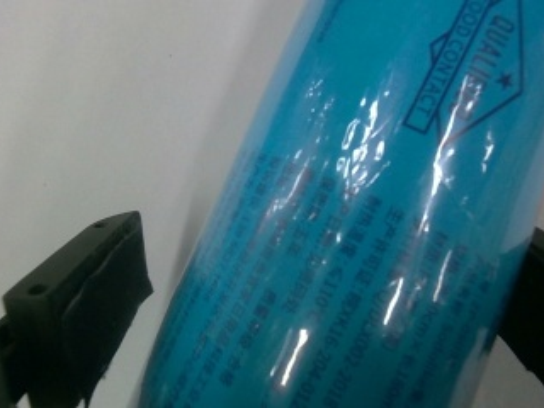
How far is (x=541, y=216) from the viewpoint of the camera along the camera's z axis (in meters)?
0.102

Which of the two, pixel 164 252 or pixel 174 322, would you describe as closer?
pixel 174 322

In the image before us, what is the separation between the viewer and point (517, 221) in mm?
50

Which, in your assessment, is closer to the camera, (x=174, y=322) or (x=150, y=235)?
(x=174, y=322)

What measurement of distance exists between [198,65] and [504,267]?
10.6 cm

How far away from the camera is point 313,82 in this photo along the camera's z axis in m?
0.060

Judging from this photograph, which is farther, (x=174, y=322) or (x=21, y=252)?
(x=21, y=252)

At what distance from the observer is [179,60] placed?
0.122 m

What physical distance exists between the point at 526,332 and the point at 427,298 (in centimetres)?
4.0

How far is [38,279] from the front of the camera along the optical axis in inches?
2.41

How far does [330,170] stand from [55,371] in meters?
0.055

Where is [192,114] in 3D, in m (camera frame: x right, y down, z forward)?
(-0.026, -0.029, 0.119)

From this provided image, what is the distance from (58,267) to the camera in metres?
0.064

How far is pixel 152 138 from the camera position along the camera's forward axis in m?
0.119

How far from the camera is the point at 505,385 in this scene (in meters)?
0.097

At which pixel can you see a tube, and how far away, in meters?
[381,221], 0.050 meters

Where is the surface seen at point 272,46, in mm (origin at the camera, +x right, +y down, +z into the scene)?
(0, -51, 119)

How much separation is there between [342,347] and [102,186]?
98 mm
